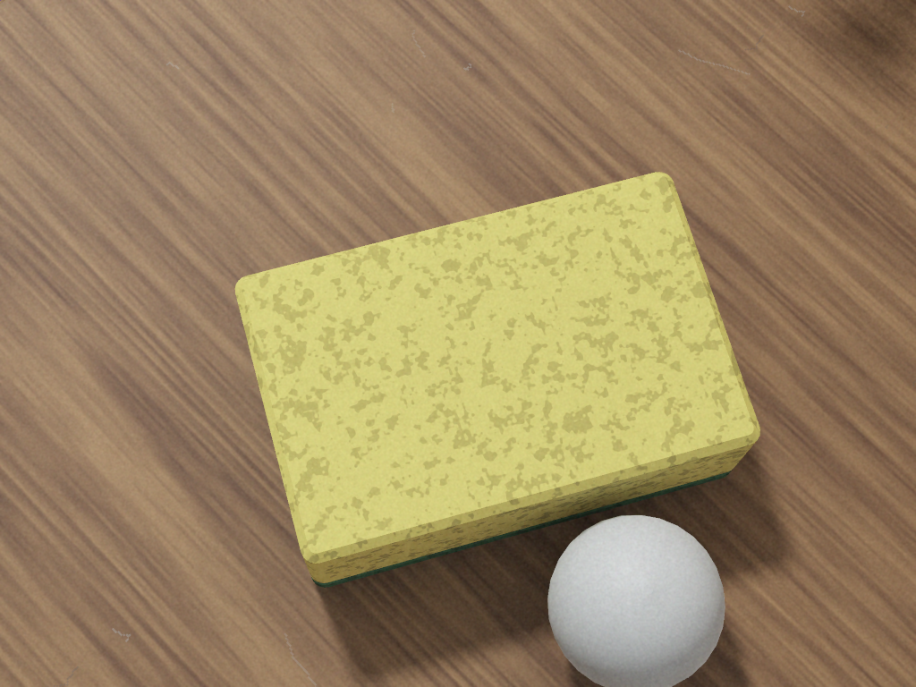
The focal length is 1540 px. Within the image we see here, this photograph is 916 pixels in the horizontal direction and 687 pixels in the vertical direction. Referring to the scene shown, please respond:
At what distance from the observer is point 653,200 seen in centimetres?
38.8

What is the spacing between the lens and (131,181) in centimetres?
42.9

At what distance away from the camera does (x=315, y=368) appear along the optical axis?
37.3cm

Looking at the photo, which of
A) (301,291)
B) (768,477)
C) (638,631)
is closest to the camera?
(638,631)

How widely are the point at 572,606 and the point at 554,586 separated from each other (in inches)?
0.41

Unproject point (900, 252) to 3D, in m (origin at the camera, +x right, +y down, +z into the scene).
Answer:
(0.123, -0.025, 0.428)

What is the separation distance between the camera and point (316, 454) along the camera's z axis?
14.41 inches

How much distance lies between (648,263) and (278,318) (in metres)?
0.093

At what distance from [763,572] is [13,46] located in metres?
0.255

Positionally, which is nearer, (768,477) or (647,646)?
(647,646)

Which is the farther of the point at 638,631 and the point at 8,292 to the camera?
the point at 8,292

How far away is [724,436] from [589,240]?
0.194 ft

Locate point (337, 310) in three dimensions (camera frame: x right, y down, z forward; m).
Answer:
(-0.029, -0.008, 0.377)

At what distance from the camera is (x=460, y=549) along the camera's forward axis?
0.397 m

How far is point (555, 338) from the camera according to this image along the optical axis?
376 mm

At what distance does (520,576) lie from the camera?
15.65 inches

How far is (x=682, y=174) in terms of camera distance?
1.422 ft

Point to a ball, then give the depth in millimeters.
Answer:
[636,603], 354 millimeters
